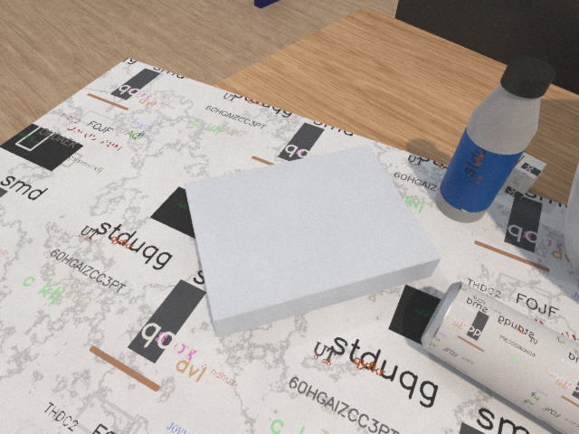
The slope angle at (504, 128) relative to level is 70°.
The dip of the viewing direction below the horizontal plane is 52°.
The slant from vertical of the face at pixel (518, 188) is 0°.
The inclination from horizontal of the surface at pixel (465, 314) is 15°.
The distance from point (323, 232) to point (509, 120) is 15.5 centimetres.
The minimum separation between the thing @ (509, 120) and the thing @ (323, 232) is 4.4 centimetres.
